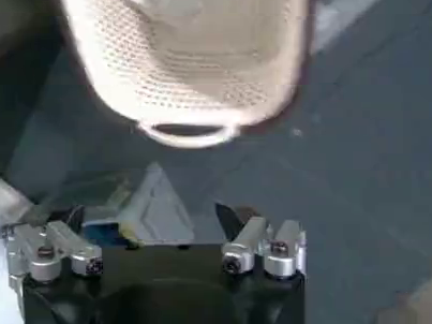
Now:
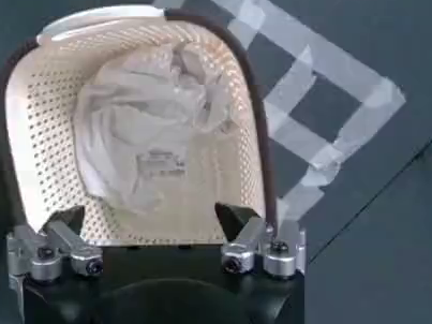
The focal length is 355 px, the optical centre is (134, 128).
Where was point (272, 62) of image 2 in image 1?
out of view
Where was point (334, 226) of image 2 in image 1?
[383, 34]
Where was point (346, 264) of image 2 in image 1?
[387, 74]
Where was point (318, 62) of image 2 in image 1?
out of view
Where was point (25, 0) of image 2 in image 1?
out of view
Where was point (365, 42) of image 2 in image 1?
out of view
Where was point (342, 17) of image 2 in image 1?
out of view
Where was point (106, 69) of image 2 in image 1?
out of view
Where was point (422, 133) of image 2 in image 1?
out of view
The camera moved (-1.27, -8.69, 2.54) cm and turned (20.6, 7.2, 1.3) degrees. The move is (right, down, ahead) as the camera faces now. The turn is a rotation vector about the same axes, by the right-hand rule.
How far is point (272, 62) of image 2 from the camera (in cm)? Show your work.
Same point in image 1: out of view, so can't triangulate
Estimated depth ~ 45.1 cm
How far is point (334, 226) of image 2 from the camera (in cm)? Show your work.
Same point in image 1: (383, 34)
Lens distortion: small
With the camera's turn undone = (383, 34) rotated by (-20.6, -7.2, -1.3) degrees = (315, 161)
Parallax in y = 161 - 226 = -65 px
Pixels from centre = 161 - 128 = 33 px
Depth = (focal length * move down - pixels from centre * move ahead) / parallax = (355 * (-8.69) - 33 * 2.54) / (-65) = (-3084.95 - 83.82) / (-65) = -3168.77 / (-65) = 48.8 cm
